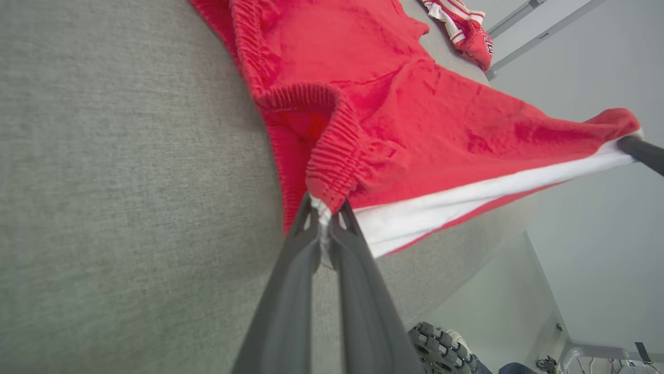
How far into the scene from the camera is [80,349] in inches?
3.59

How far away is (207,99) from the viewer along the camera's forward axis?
0.481 ft

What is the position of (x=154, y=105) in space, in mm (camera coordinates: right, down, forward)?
(-92, -38, 130)

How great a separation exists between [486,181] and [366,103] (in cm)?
10.8

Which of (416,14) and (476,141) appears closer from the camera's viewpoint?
(476,141)

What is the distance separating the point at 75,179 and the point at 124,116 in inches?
1.41

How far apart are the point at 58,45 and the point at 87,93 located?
0.028 metres

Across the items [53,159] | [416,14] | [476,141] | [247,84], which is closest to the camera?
[53,159]

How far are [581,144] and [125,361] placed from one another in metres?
0.337

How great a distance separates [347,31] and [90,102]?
20.1cm

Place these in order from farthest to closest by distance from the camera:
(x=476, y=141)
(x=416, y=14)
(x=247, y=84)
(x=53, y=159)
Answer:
(x=416, y=14) > (x=476, y=141) > (x=247, y=84) > (x=53, y=159)

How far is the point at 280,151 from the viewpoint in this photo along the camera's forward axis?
153 millimetres

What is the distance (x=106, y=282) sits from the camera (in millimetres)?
101

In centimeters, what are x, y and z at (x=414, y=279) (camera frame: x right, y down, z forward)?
(6.5, 7.8, 19.6)

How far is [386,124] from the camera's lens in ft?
0.653

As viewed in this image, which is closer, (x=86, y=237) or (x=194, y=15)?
(x=86, y=237)

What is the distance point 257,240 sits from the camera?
0.141 metres

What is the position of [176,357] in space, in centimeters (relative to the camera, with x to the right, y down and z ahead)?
(-6.8, 7.8, 10.8)

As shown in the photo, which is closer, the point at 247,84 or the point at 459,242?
the point at 247,84

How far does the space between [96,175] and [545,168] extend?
28.6 centimetres

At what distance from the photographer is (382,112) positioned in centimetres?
20.1

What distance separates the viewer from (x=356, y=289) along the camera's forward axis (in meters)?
0.064

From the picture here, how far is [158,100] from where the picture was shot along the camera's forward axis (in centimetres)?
13.2
